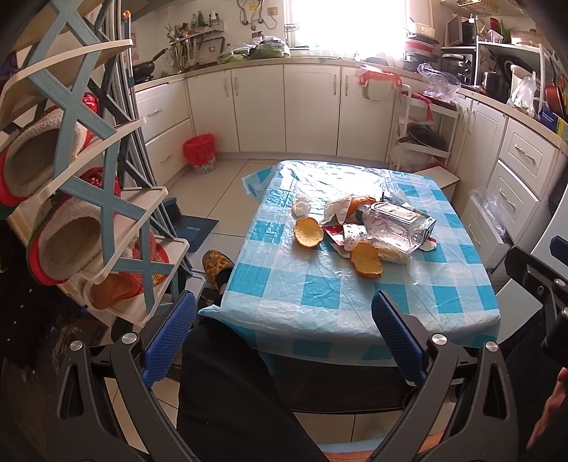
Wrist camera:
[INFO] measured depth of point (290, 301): 11.9 in
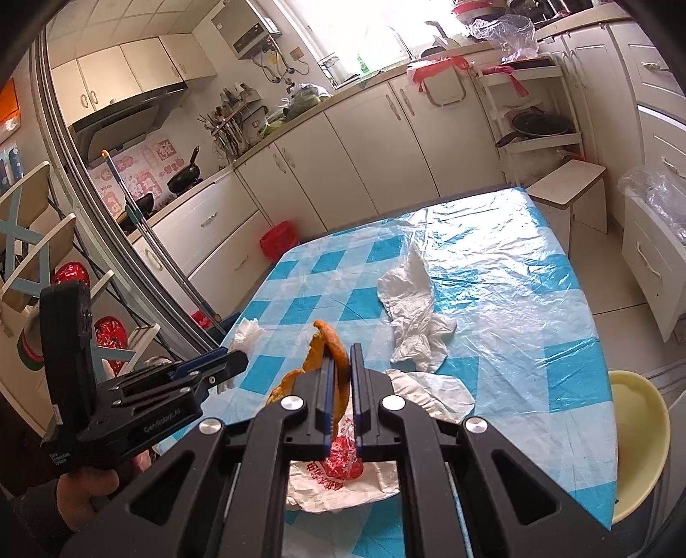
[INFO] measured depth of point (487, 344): 7.6 in
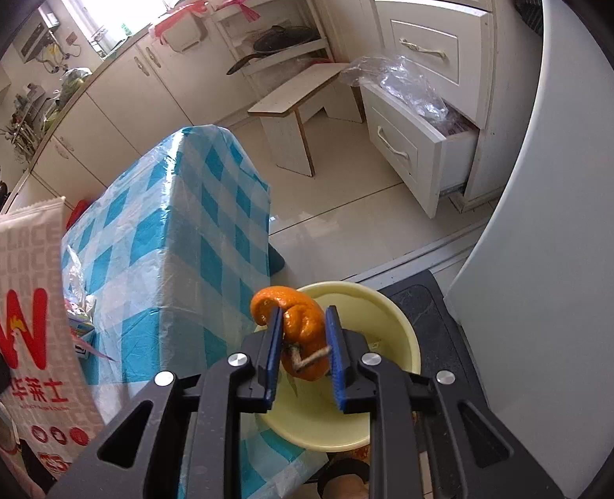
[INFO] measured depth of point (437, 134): 12.9 in
